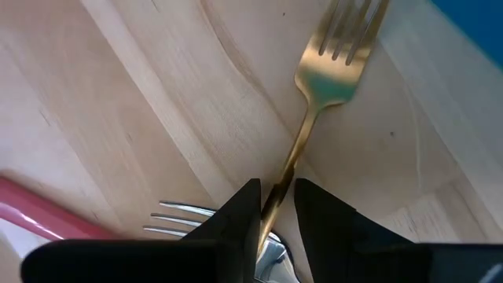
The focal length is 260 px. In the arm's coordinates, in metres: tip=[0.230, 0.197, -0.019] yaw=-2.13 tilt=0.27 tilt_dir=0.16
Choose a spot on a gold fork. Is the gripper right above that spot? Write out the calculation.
Gold fork: at (326, 71)
Where the gripper would land: (277, 188)
Error right in the image: about 0.018 m
Error up in the image: about 0.048 m
Image right, in the arm's axes = (cos(yaw), sin(yaw)) = (cos(-2.13), sin(-2.13)) = (-0.531, -0.848)
Image up, in the arm's axes = (-sin(yaw), cos(yaw)) = (0.848, -0.531)
Move = error right * image right + error up * image up = 0.018 * (-0.531, -0.848) + 0.048 * (0.848, -0.531) = (0.031, -0.041) m
Goal = tip + move = (0.230, 0.197) + (0.031, -0.041) = (0.261, 0.156) m
Distance to move = sqrt(0.031^2 + (-0.041)^2) = 0.051 m
Lined up (within 0.02 m)? 0.051 >= 0.02, so no
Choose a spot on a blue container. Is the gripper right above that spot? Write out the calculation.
Blue container: at (471, 23)
Where the gripper would land: (277, 188)
Error right in the image: about 0.065 m
Error up in the image: about 0.062 m
Image right, in the arm's axes = (cos(yaw), sin(yaw)) = (cos(-2.13), sin(-2.13)) = (-0.531, -0.848)
Image up, in the arm's axes = (-sin(yaw), cos(yaw)) = (0.848, -0.531)
Move = error right * image right + error up * image up = 0.065 * (-0.531, -0.848) + 0.062 * (0.848, -0.531) = (0.018, -0.088) m
Goal = tip + move = (0.230, 0.197) + (0.018, -0.088) = (0.248, 0.109) m
Distance to move = sqrt(0.018^2 + (-0.088)^2) = 0.090 m
Lined up (within 0.02 m)? 0.090 >= 0.02, so no
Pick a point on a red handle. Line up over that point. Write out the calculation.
Red handle: at (47, 216)
Where the gripper would land: (277, 188)
Error right in the image: about -0.106 m
Error up in the image: about -0.015 m
Image right, in the arm's axes = (cos(yaw), sin(yaw)) = (cos(-2.13), sin(-2.13)) = (-0.531, -0.848)
Image up, in the arm's axes = (-sin(yaw), cos(yaw)) = (0.848, -0.531)
Move = error right * image right + error up * image up = -0.106 * (-0.531, -0.848) + (-0.015) * (0.848, -0.531) = (0.044, 0.098) m
Goal = tip + move = (0.230, 0.197) + (0.044, 0.098) = (0.274, 0.295) m
Distance to move = sqrt(0.044^2 + 0.098^2) = 0.107 m
Lined up to begin with (within 0.02 m)? 0.107 >= 0.02, so no
